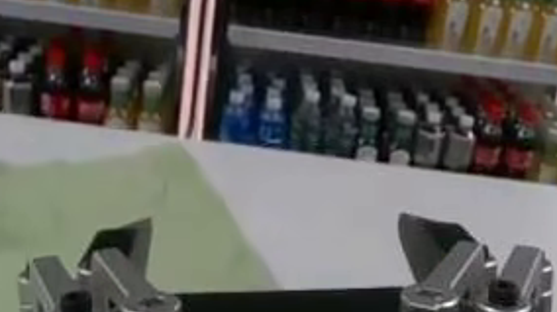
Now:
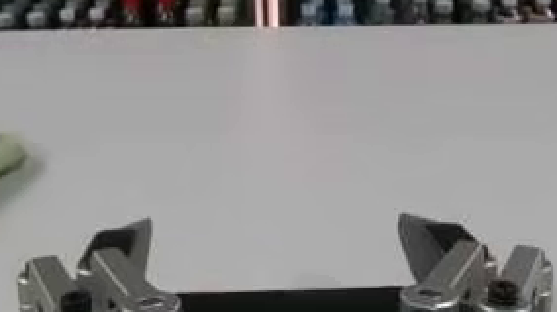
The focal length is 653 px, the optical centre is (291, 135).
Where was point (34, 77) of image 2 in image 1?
out of view
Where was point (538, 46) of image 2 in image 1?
[449, 196]
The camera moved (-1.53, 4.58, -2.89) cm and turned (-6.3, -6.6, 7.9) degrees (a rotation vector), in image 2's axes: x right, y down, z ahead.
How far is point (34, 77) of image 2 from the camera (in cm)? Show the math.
Same point in image 1: out of view, so can't triangulate
Estimated depth ≈ 53.1 cm
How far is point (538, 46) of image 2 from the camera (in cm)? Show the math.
Same point in image 1: (449, 196)
Lens distortion: small
With the camera's turn undone = (449, 196) rotated by (6.3, 6.6, -7.9) degrees = (533, 97)
Disparity in y = 97 − 46 = 51 px
Pixels from centre = 97 − 135 = -38 px
Depth = (focal length × move down − pixels from centre × move ahead) / disparity = (653 × 4.58 − (-38) × (-2.89)) / 51 = (2990.74 − 109.82) / 51 = 2880.92 / 51 = 56.5 cm
